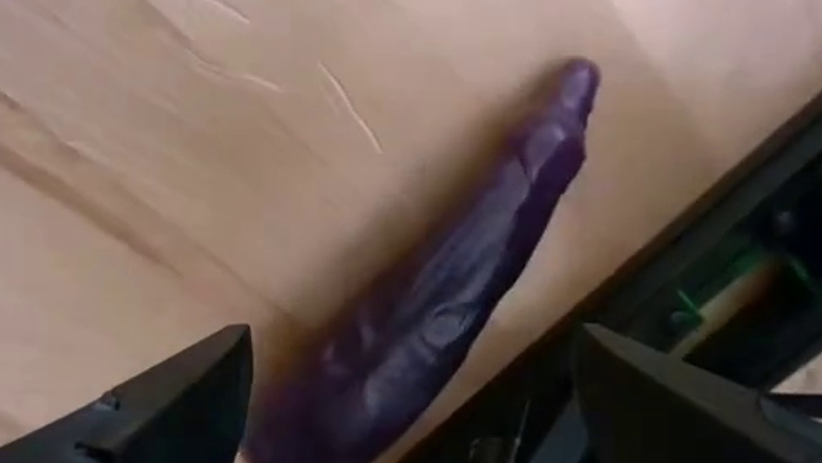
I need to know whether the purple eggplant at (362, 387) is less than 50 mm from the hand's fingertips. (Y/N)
N
